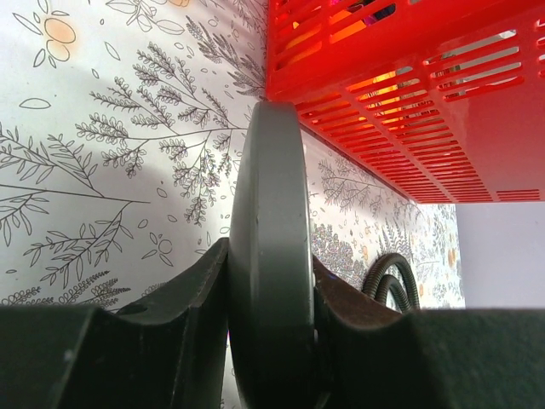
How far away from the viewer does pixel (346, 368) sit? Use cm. 5.9 cm
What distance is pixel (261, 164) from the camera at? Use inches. 3.3 in
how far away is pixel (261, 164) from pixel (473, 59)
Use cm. 16.6 cm
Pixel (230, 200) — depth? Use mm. 222 mm
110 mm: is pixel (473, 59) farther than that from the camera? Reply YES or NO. YES
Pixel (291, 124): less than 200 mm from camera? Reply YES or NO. YES
